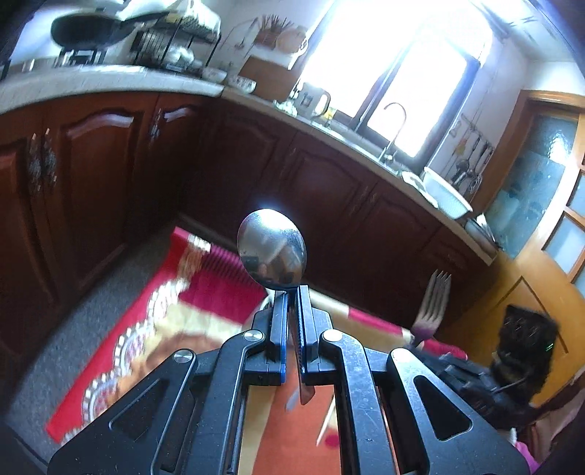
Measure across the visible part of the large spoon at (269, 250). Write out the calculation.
Actual size ≈ 3.5 cm
Edges: (238, 250), (306, 250)
Apparent size = 306 - 238 = 68 px
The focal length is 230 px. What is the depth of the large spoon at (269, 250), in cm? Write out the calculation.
Distance = focal length × actual size / apparent size = 230 × 3.5 / 68 = 11.8 cm
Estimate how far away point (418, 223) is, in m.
0.961
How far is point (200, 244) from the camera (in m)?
0.392
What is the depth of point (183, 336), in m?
0.293
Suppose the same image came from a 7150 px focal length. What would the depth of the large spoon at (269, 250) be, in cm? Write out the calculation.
Distance = focal length × actual size / apparent size = 7150 × 3.5 / 68 = 368.0 cm
